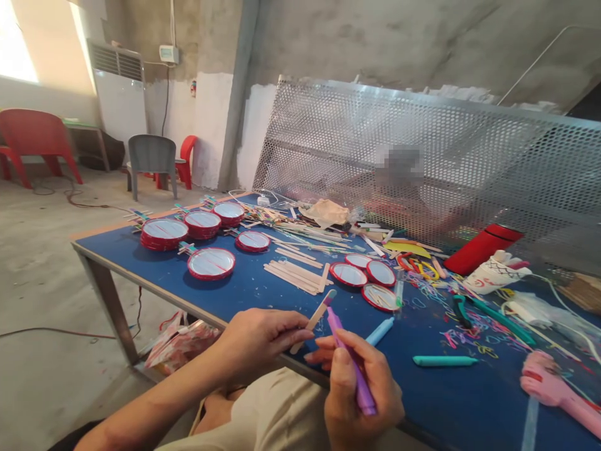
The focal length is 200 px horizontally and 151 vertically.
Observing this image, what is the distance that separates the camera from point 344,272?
41.4 centimetres

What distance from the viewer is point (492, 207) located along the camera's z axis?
1.33 metres

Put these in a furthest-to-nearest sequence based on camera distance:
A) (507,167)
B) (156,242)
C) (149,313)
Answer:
(507,167) > (149,313) > (156,242)

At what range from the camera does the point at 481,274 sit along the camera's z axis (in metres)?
0.51

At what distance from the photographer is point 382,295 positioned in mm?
392

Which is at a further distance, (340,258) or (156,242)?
(340,258)

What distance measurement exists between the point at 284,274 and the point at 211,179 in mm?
2710

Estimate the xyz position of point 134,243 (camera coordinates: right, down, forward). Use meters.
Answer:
(-0.307, 0.044, 0.341)

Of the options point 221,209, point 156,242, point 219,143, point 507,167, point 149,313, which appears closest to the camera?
point 156,242

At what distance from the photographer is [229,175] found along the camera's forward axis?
2.55m

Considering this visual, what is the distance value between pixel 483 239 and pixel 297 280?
1.635ft

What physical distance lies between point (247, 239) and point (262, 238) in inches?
1.40

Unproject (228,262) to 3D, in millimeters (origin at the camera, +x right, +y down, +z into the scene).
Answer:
(-120, 79, 319)

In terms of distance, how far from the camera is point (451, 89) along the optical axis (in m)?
1.46

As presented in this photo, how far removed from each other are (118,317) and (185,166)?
2.36 metres

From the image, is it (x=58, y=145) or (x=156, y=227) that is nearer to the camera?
(x=156, y=227)

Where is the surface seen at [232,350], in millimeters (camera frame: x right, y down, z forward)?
(-68, 164, 194)

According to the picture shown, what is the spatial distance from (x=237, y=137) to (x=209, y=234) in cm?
247.4

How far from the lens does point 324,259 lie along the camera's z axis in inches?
18.23

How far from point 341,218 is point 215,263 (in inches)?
16.75

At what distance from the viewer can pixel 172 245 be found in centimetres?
34.0

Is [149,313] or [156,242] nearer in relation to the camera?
[156,242]

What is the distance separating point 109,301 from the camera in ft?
1.46
